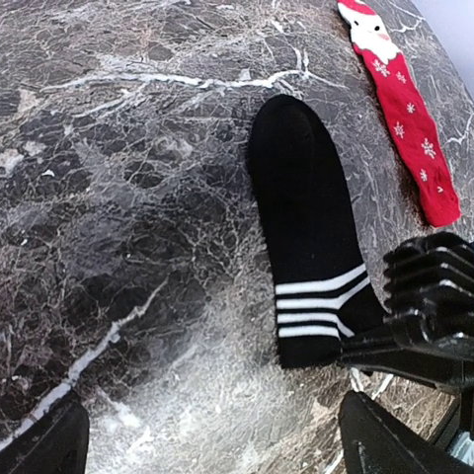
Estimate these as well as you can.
**How far does the hand need to go straight ahead to be even with the red sock @ 403,109 in m? No need to be exact. Use a full sentence.**
The remaining forward travel before the fingers are even with the red sock @ 403,109 is 0.23 m.

**How far sideways must you move the gripper to be aligned with the black sock @ 302,222 in m? No need to be exact. Use a full sentence.**
The left/right displacement of the black sock @ 302,222 relative to the tool tip is 0.06 m to the right.

**to point at the red sock @ 403,109 how must the gripper move in left right and up down
(Unit: m) No need to be exact. Use a full sentence.**
Aiming the tool tip at the red sock @ 403,109 without moving forward requires 0.18 m to the right and 0.09 m up.

